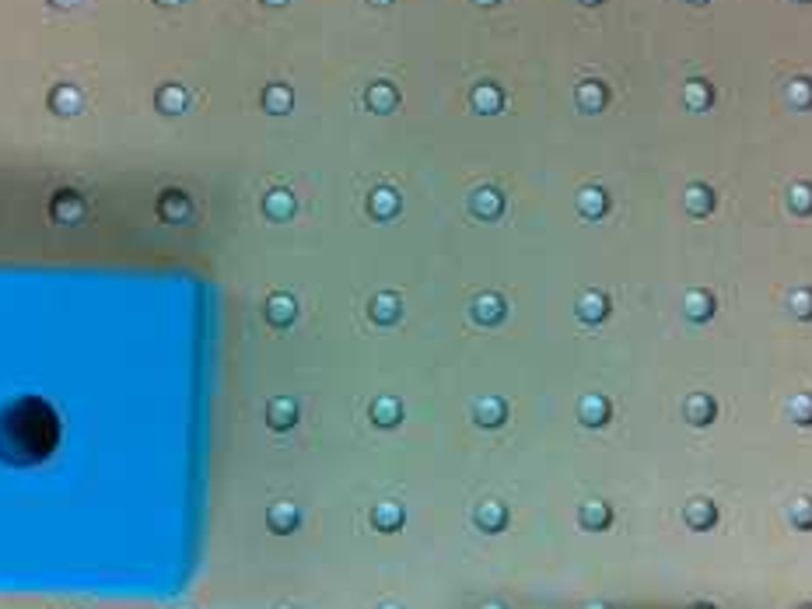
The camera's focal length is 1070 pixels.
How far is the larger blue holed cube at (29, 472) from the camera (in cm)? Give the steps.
True span ≈ 6.7 cm
Edge pixels: (25, 586), (38, 272)
Span in the image = √((38 - 25)² + (586 - 272)²) = 314 px
Distance from the camera = focal length · true span / span in the image = 1070 · 6.7 / 314 = 22.8 cm
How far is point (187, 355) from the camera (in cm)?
23.0
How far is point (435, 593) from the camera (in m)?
0.036
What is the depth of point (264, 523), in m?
0.261
